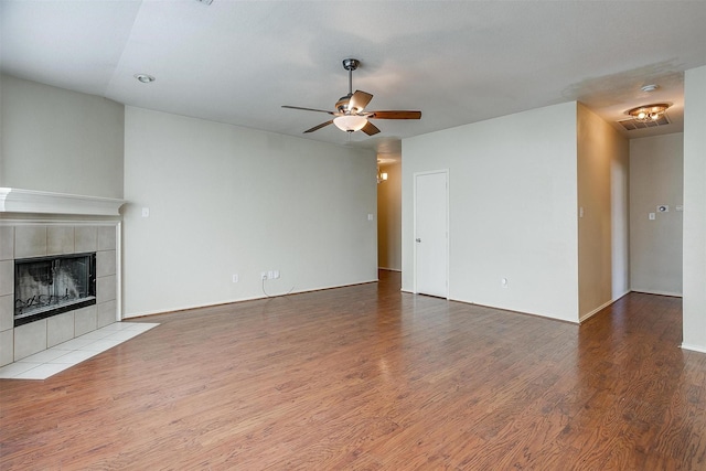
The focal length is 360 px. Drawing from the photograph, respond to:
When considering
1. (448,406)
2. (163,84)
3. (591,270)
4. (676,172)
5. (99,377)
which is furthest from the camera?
(676,172)

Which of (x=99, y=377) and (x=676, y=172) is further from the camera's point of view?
(x=676, y=172)

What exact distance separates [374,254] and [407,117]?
4.49m

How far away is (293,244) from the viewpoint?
244 inches

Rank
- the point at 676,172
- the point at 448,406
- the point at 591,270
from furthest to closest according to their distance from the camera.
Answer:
the point at 676,172 → the point at 591,270 → the point at 448,406

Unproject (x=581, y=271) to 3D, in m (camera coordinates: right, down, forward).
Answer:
(2.82, 0.45, 4.46)

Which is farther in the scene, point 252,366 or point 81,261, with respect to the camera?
point 81,261

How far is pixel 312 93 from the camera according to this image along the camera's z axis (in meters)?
4.07

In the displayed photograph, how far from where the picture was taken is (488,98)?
4285 mm

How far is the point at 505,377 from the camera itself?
282cm

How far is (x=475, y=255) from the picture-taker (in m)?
5.36

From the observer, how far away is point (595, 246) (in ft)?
16.0

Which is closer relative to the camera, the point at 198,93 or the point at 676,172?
the point at 198,93

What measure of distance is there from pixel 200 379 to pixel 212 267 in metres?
2.73

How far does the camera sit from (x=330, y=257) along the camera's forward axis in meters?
6.76

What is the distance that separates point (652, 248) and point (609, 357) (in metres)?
4.23

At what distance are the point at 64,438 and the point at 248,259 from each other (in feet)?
12.1

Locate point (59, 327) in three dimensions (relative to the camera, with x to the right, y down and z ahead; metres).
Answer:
(-2.94, 0.91, 3.61)

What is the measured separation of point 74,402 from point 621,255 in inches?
286

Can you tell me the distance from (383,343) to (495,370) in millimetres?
1092

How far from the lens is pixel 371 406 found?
93.5 inches

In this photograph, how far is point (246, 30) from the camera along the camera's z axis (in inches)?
110

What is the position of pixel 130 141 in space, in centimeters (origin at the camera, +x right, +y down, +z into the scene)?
(-282, -119, 459)
